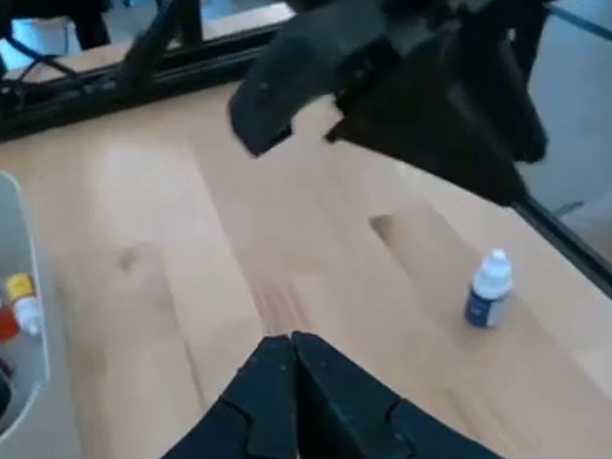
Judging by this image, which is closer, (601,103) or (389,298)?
(389,298)

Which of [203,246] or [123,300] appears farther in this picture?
[203,246]

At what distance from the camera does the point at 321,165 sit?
1.403 ft

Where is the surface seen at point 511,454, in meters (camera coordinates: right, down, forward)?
(0.092, 0.102, 0.252)

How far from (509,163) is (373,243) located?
15.1 cm

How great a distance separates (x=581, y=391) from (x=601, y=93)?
197.4cm

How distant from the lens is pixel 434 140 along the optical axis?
0.708ft

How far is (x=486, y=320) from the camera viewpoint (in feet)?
0.986

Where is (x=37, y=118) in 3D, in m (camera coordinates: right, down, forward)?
(-0.255, -0.106, 0.486)

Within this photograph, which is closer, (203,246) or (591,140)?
(203,246)

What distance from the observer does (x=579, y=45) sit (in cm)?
225.9

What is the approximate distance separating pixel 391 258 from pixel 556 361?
0.107m

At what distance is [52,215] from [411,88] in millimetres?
309

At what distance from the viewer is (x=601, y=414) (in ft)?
0.870

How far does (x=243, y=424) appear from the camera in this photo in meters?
0.066

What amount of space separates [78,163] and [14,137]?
9.2cm

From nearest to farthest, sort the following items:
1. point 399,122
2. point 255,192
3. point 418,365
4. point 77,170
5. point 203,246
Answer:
point 399,122 < point 418,365 < point 203,246 < point 255,192 < point 77,170

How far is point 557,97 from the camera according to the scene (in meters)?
1.973

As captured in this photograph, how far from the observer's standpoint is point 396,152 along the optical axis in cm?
22.5

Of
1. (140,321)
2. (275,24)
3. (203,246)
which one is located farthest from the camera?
(275,24)

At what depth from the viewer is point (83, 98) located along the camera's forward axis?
49.6cm

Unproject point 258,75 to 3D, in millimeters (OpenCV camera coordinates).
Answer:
(-15, -48, 170)

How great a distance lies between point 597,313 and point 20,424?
0.291m
